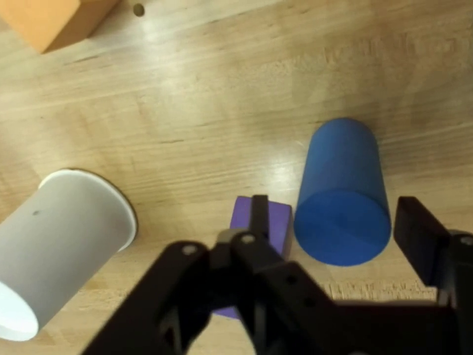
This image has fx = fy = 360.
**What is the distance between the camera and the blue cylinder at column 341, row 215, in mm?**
Approximately 134 mm.

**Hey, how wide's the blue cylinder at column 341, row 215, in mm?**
Approximately 33 mm.

